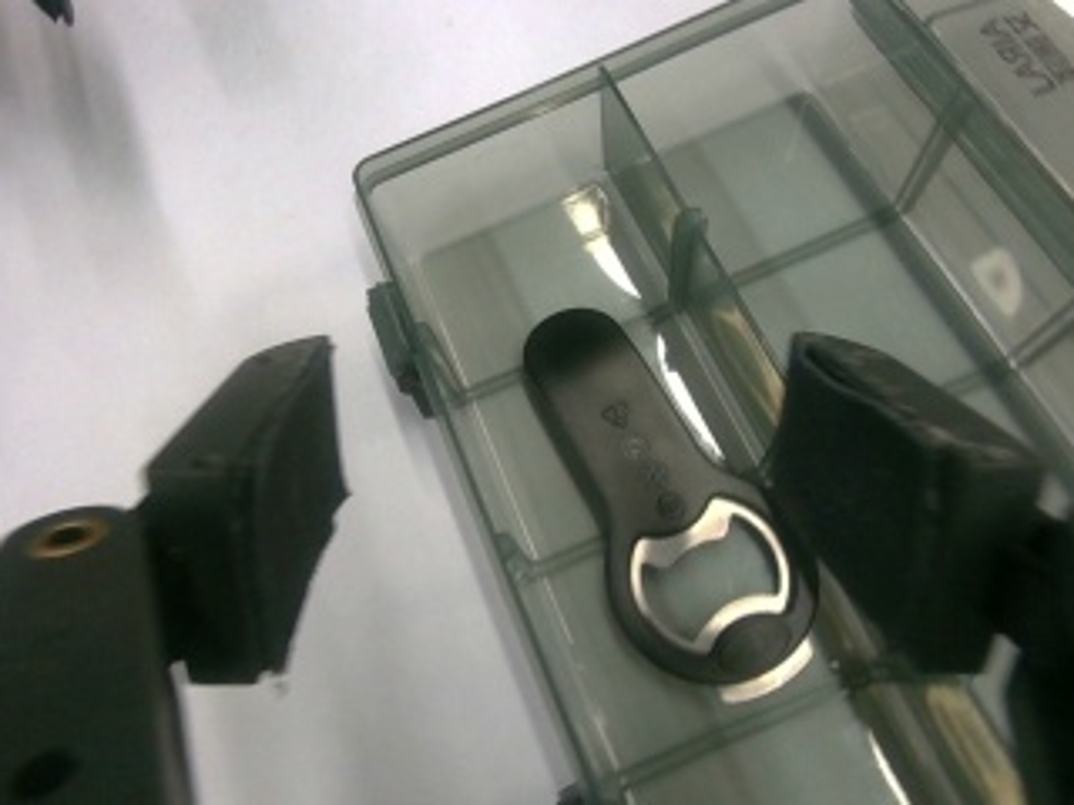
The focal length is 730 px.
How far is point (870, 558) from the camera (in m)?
0.083
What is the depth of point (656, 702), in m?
0.160
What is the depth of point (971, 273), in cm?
18.1
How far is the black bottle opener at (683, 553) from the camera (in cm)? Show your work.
Real size ≈ 9.5 cm
Opposite edges: (524, 359), (786, 677)
Size in the image = sqrt((786 - 524)^2 + (677 - 359)^2) = 412 px
Depth = focal length * real size / size in the image = 730 * 9.5 / 412 = 16.8 cm
